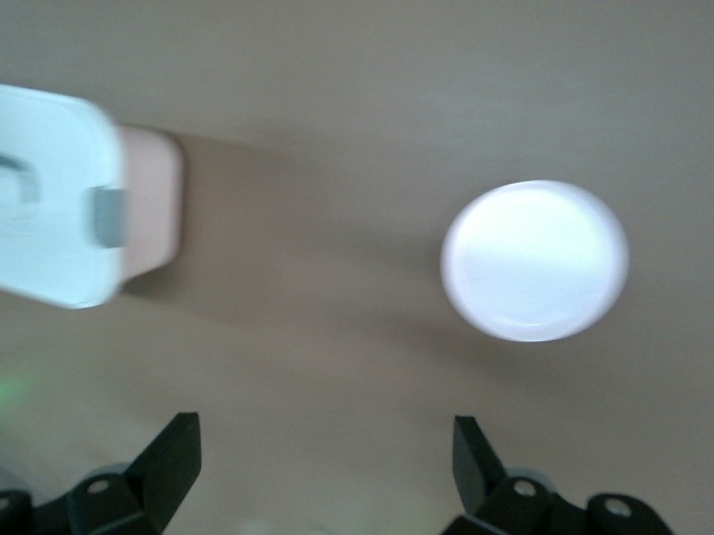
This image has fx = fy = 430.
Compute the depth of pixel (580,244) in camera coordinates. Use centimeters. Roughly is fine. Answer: 47 centimeters
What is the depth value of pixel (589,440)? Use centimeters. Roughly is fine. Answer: 52 centimeters
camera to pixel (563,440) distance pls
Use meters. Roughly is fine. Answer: 0.52 meters
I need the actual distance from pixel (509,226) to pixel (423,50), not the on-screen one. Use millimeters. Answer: 222 millimeters
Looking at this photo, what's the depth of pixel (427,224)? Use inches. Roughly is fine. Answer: 21 inches
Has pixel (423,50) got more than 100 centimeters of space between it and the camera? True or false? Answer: false
